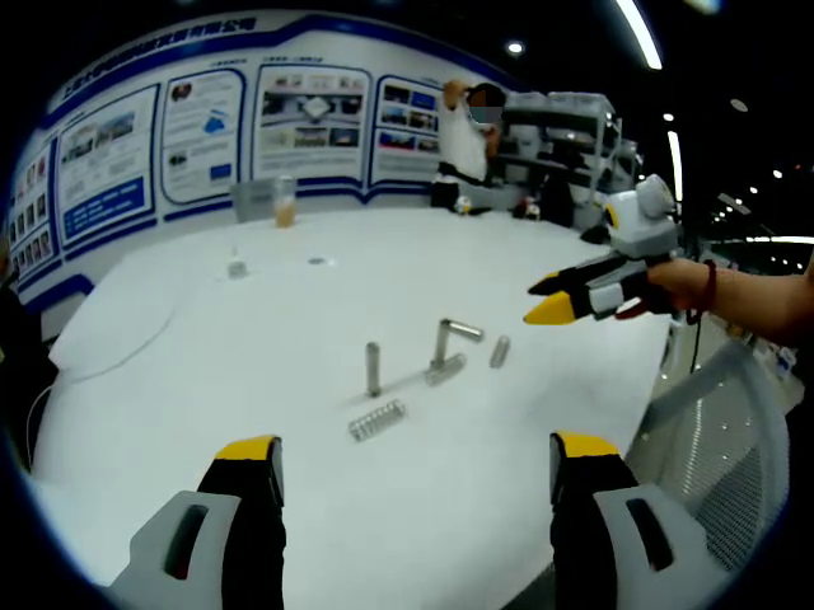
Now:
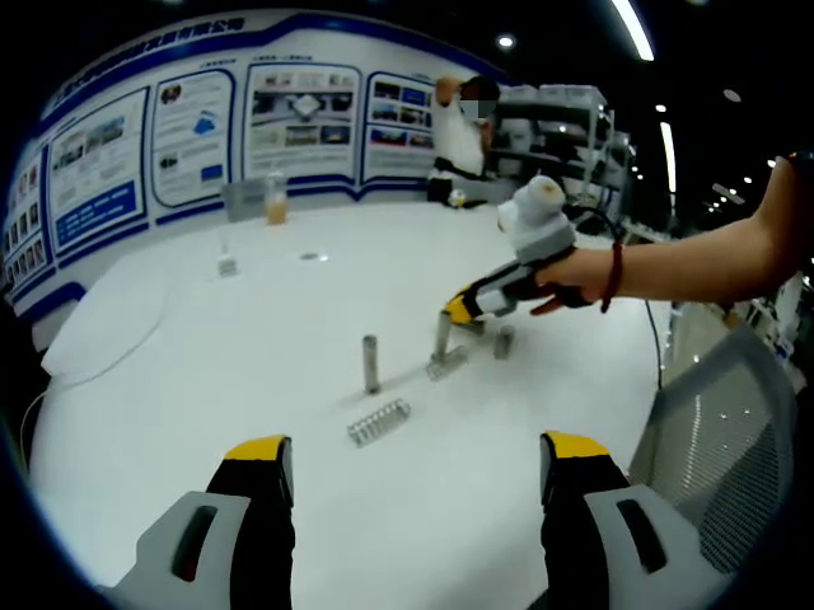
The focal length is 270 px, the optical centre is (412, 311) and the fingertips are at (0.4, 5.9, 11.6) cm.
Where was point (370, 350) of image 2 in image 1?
[373, 356]
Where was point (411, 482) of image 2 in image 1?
[406, 477]
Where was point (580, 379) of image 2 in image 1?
[575, 386]
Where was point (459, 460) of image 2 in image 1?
[453, 459]
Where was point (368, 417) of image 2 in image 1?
[367, 415]
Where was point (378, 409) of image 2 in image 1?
[377, 409]
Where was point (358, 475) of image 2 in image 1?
[356, 469]
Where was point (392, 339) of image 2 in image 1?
[393, 346]
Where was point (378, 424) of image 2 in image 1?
[376, 422]
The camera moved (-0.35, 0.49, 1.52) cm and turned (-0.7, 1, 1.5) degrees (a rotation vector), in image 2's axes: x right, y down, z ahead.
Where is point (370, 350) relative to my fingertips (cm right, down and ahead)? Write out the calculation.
In image 1: (373, 356)
Lens distortion: small
Without the rotation = (373, 356) rotated by (0.7, -1, -1.5) degrees = (369, 354)
Shift in y = 354 - 350 = 4 px, too small to triangulate
Depth ≈ 20.7 cm
Right of the camera = (x - centre x) × depth / focal length = (370 - 412) × 20.7 / 270 = -3.2 cm
Down from the camera = (y - centre y) × depth / focal length = (350 - 311) × 20.7 / 270 = 3.0 cm
From the fingertips = (right, down, depth) - fingertips = (-3.2, 3.0, 20.7) - (0.4, 5.9, 11.6) = (-3.6, -2.9, 9.1) cm
Would the fingertips close on that exact spot? no
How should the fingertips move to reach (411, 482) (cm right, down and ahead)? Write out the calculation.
In image 1: (406, 477)
Lens distortion: too large to triangulate
Depth ≈ 16.2 cm
Right of the camera ≈ -0.1 cm
Down from the camera ≈ 12.0 cm
From the fingertips = (right, down, depth) - fingertips = (-0.1, 12.0, 16.2) - (0.4, 5.9, 11.6) = (-0.5, 6.1, 4.6) cm
Would the fingertips close on that exact spot? no
